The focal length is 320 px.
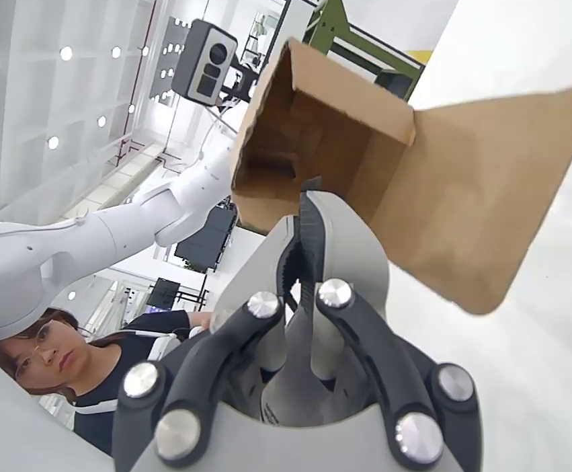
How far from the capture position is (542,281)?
0.255 metres

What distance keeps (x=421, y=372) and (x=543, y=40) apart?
418 millimetres

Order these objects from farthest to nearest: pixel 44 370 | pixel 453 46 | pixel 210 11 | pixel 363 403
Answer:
pixel 210 11
pixel 44 370
pixel 453 46
pixel 363 403

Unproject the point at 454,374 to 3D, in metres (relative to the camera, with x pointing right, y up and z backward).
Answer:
(0.037, -0.031, -0.070)

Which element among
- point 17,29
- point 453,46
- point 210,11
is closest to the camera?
point 453,46

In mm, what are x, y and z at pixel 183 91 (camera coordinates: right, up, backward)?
(-94, 128, -283)

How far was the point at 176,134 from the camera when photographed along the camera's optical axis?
240.20 inches

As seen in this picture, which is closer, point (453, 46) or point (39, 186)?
point (453, 46)

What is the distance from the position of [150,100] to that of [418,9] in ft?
18.035

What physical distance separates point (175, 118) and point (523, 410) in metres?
6.634

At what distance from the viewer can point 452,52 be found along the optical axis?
474mm

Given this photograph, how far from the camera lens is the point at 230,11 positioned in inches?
218.23

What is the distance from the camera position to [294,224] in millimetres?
123

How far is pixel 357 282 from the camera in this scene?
0.098 m

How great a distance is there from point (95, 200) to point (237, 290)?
663.5 cm

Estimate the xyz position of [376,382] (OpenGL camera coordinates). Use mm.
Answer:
(19, -31, -69)

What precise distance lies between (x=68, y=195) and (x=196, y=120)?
2.508m

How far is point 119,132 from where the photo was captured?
6.306 metres

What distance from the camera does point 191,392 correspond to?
67 mm

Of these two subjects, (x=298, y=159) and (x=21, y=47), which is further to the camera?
(x=21, y=47)

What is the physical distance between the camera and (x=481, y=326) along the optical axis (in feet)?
1.006

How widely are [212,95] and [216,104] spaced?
10 mm

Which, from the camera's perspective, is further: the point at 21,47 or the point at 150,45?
the point at 150,45
